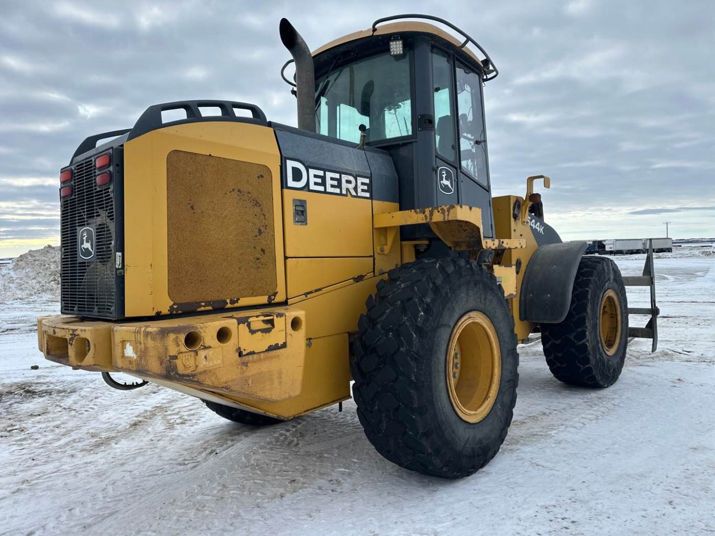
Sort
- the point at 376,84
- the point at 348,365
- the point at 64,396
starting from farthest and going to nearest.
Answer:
1. the point at 64,396
2. the point at 376,84
3. the point at 348,365

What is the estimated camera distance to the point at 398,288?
10.2ft

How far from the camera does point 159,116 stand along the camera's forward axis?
9.12ft

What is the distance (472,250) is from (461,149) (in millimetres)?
867

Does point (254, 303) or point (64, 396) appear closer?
point (254, 303)

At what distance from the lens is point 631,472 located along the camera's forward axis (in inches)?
128

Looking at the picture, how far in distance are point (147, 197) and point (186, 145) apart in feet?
1.16

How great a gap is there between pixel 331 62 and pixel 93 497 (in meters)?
3.55

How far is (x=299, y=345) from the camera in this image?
9.62 feet

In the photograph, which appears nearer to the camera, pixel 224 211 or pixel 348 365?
pixel 224 211

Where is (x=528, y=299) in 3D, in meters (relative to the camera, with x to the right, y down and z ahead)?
(1.68, 0.31, 5.21)

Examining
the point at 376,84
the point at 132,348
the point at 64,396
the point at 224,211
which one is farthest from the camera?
the point at 64,396

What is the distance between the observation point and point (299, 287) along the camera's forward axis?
3.21m

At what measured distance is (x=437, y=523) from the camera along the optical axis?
271 centimetres

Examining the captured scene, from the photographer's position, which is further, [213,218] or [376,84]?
[376,84]

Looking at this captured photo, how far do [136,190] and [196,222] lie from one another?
1.07 ft

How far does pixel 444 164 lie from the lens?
13.3 feet

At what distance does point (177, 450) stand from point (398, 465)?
175cm

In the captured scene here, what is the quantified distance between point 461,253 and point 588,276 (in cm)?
194

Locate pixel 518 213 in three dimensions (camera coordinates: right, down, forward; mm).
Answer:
(1707, -581, 5609)

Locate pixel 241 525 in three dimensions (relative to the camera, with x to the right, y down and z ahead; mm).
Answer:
(-597, 1329, 2734)

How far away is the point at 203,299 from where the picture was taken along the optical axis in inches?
111

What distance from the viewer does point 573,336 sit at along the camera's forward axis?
17.2ft
